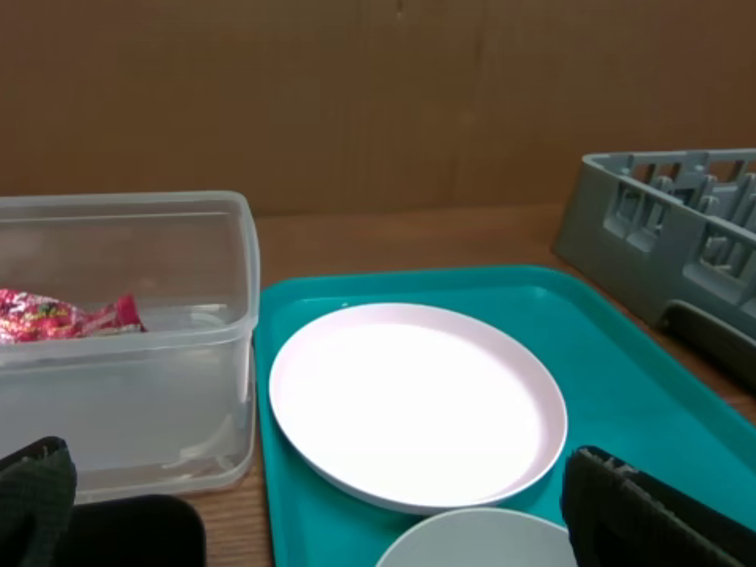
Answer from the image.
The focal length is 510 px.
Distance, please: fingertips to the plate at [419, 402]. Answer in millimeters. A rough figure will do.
257 mm
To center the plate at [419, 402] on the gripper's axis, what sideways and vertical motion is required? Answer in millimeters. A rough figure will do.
right 65 mm, then down 147 mm
